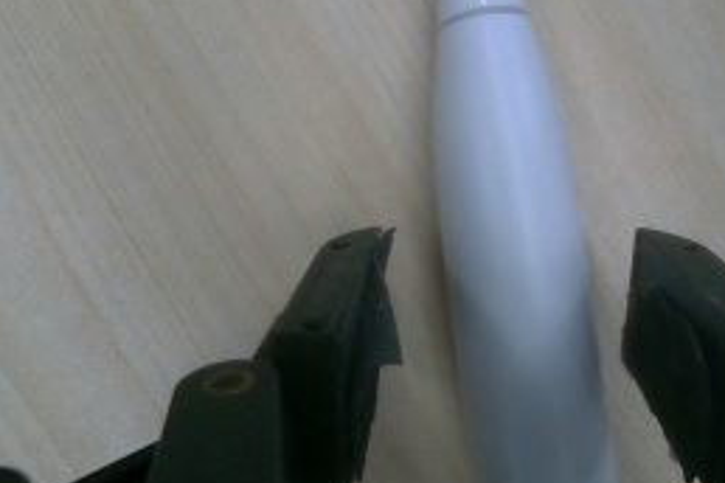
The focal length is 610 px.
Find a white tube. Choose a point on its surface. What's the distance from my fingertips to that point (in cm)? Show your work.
Where the fingertips would meet: pixel (499, 279), depth ≈ 11.2 cm
White tube: pixel (515, 268), depth ≈ 10.4 cm
Forward = object depth - fingertip depth = 10.4 - 11.2 = -0.8 cm
Right of the fingertips ≈ 0.2 cm
Down from the fingertips ≈ -0.3 cm
Straight-line distance = sqrt(forward^2 + right^2 + down^2) = sqrt((-0.8)^2 + 0.2^2 + (-0.3)^2) = 0.9 cm
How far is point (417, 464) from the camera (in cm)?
12.3
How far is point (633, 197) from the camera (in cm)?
12.4
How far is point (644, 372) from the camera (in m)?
0.09
